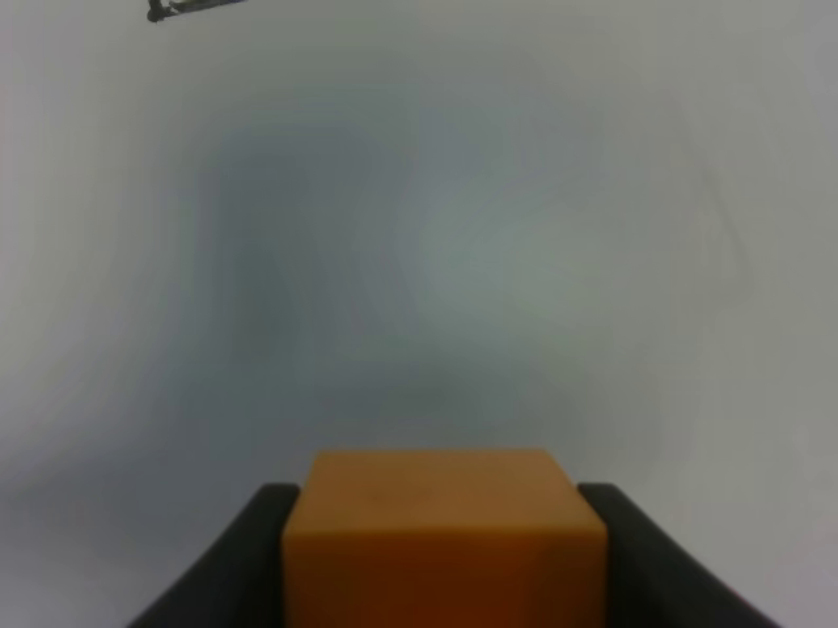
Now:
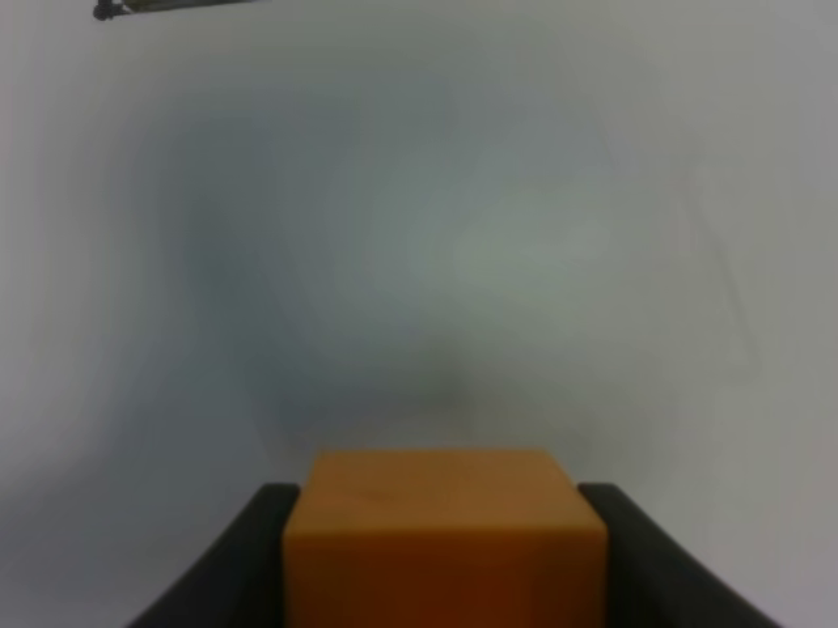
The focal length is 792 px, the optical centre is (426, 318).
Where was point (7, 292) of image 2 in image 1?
[93, 258]
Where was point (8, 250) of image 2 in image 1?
[91, 223]
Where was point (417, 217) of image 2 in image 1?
[431, 169]
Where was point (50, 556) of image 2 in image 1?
[146, 477]
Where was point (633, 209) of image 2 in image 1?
[624, 146]
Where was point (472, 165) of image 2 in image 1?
[475, 119]
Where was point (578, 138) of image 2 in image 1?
[569, 86]
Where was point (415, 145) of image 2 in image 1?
[424, 106]
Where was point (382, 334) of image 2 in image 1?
[410, 273]
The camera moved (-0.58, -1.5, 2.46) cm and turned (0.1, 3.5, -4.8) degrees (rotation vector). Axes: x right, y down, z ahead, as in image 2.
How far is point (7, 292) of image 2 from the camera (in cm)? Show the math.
Same point in image 1: (93, 258)
Lens distortion: small
Without the rotation = (93, 258) rotated by (-0.1, -3.5, 4.8) degrees = (41, 227)
Disparity in y = 227 - 292 = -65 px
Pixels from centre = 227 - 318 = -91 px
Depth = (focal length * move down - pixels from centre * move ahead) / disparity = (792 * (-1.5) - (-91) * 2.46) / (-65) = (-1188 - (-223.86)) / (-65) = -964.14 / (-65) = 14.8 cm
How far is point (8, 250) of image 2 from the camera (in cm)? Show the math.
Same point in image 1: (91, 223)
Lens distortion: small
Without the rotation = (91, 223) rotated by (-0.1, -3.5, 4.8) degrees = (42, 191)
Disparity in y = 191 - 250 = -59 px
Pixels from centre = 191 - 318 = -127 px
Depth = (focal length * move down - pixels from centre * move ahead) / disparity = (792 * (-1.5) - (-127) * 2.46) / (-59) = (-1188 - (-312.42)) / (-59) = -875.58 / (-59) = 14.8 cm
